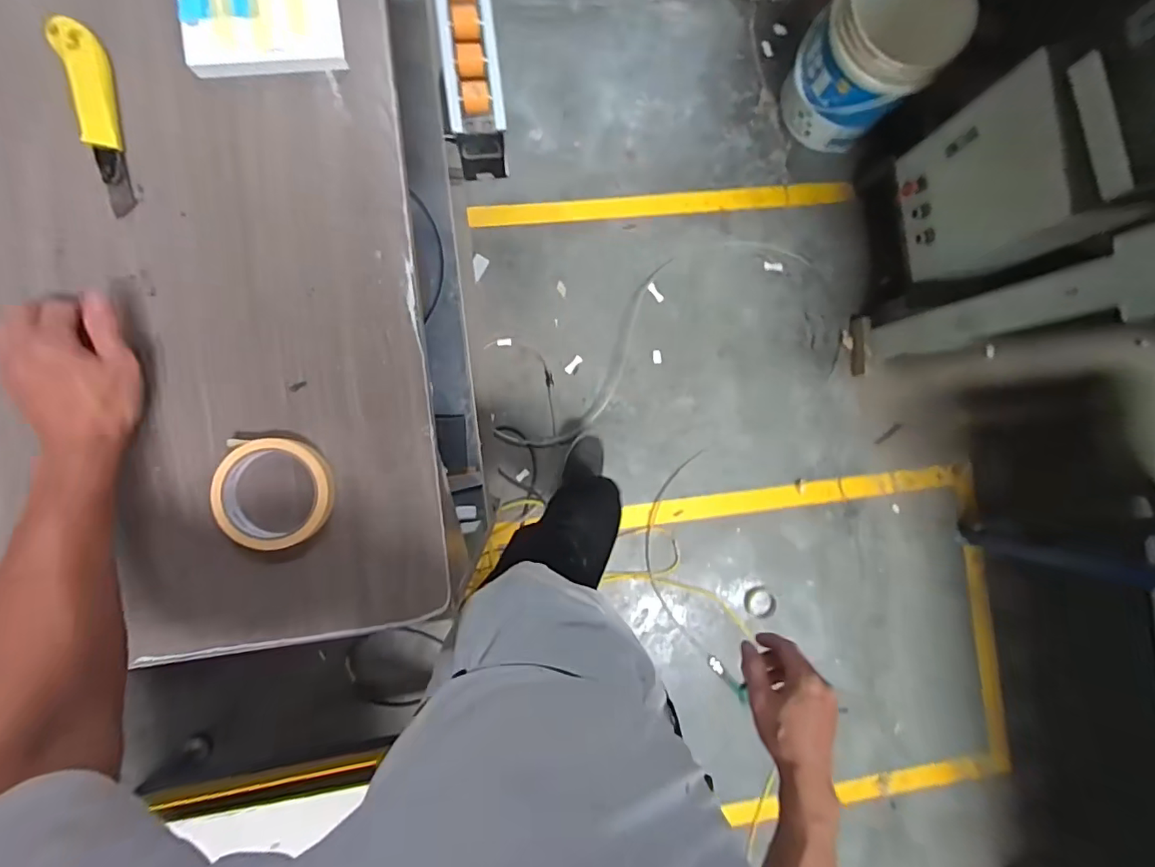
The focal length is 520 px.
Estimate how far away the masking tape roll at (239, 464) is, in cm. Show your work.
Edges: (209, 494), (334, 494)
Actual span across the view: about 11.4 cm
Apparent span = 334 - 209 = 125 px
Distance = focal length * actual span / apparent span = 520 * 11.4 / 125 = 47.4 cm
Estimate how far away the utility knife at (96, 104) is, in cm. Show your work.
Edges: (61, 14), (129, 213)
Actual span across the view: about 18.9 cm
Apparent span = sqrt((129 - 61)^2 + (213 - 14)^2) = 210 px
Distance = focal length * actual span / apparent span = 520 * 18.9 / 210 = 46.8 cm
